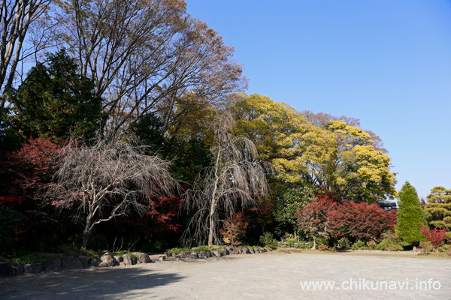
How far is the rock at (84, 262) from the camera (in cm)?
794.1
